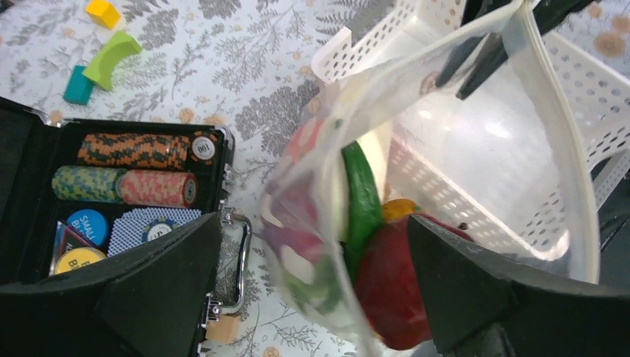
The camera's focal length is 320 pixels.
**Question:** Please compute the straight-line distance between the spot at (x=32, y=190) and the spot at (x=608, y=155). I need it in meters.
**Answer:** 0.633 meters.

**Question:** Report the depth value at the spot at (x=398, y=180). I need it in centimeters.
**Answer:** 35.2 centimeters.

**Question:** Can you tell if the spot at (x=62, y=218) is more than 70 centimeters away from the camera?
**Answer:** Nope.

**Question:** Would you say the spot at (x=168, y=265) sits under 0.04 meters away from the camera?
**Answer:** Nope.

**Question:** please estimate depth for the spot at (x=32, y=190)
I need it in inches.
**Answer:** 13.6 inches.

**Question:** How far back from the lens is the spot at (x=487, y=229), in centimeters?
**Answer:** 29.6 centimeters.

